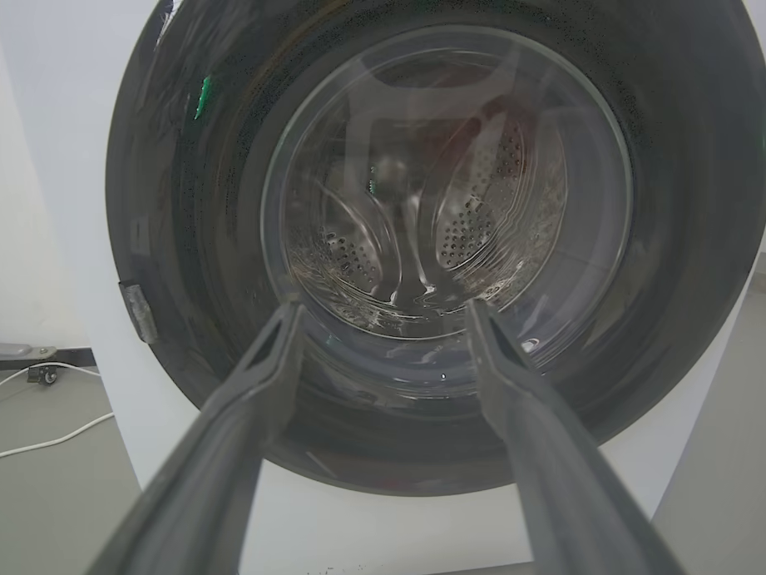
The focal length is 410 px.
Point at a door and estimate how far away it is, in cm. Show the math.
Location: (696, 250)
Opposite edges: (111, 248), (758, 248)
Size in the image = 758 - 111 = 647 px
True size ≈ 49.8 cm
Depth = focal length * true size / size in the image = 410 * 49.8 / 647 = 31.6 cm
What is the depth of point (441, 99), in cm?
32.3
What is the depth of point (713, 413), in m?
0.846
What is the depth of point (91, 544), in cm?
59.7
